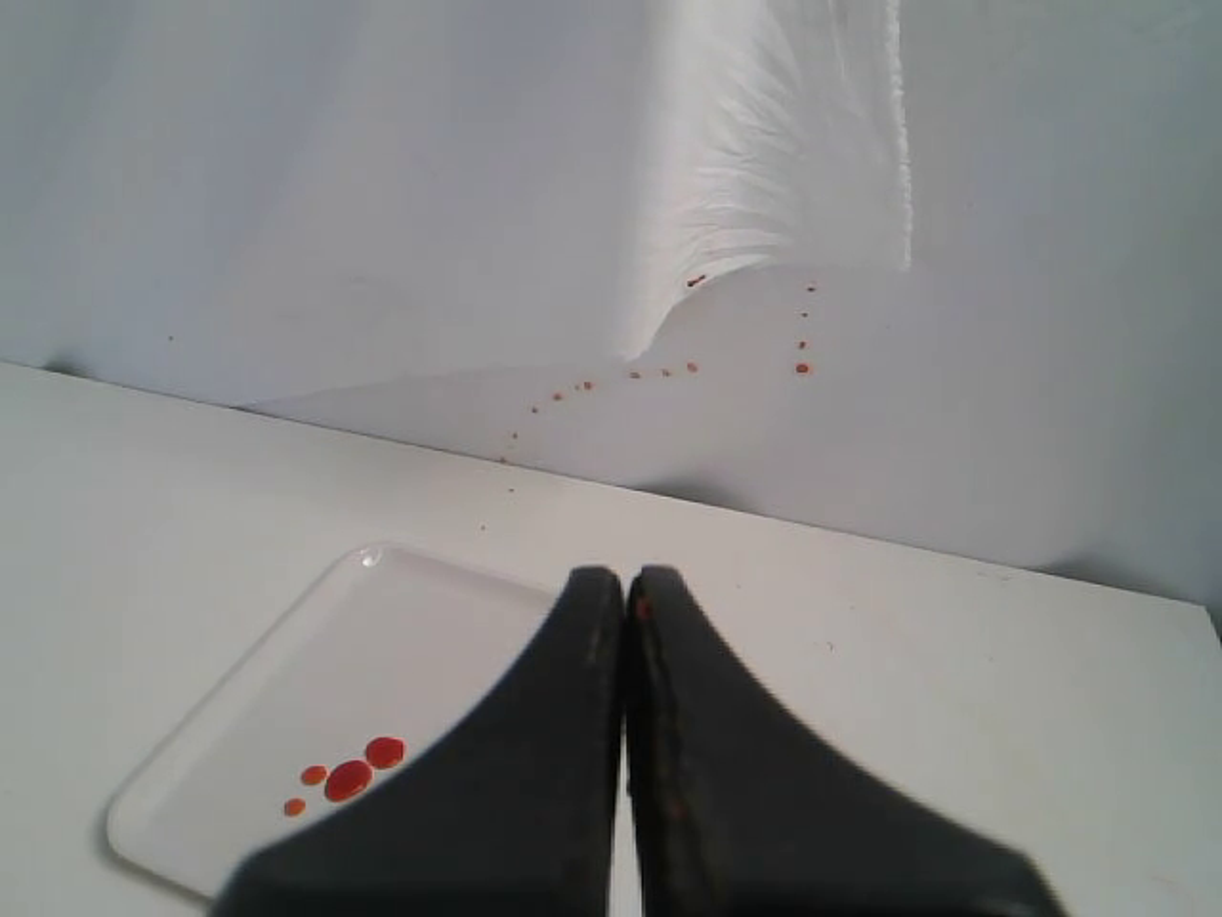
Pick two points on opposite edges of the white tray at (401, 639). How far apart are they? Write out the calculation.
Actual span ≈ 26.5 cm
Edges: (168, 879), (466, 569)
Apparent span = √((466 − 168)² + (879 − 569)²) = 430 px
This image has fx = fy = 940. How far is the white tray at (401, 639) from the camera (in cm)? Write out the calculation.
Depth = focal length × actual span ÷ apparent span = 940 × 26.5 ÷ 430 = 57.9 cm
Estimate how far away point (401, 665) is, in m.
0.606
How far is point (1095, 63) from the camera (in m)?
0.545
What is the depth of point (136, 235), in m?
0.759
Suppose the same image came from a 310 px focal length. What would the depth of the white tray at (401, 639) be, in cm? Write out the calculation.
Depth = focal length × actual span ÷ apparent span = 310 × 26.5 ÷ 430 = 19.1 cm
